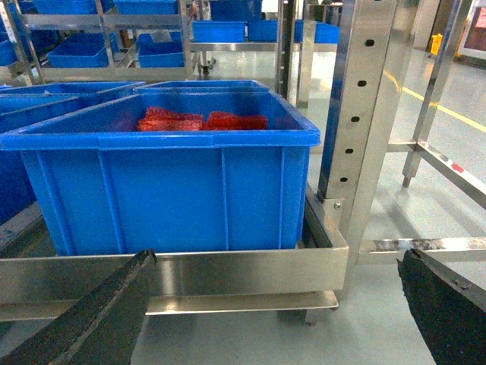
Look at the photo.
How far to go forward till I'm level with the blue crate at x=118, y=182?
8.6 inches
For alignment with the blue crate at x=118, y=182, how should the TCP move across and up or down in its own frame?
6.2 inches to the left, 3.7 inches down
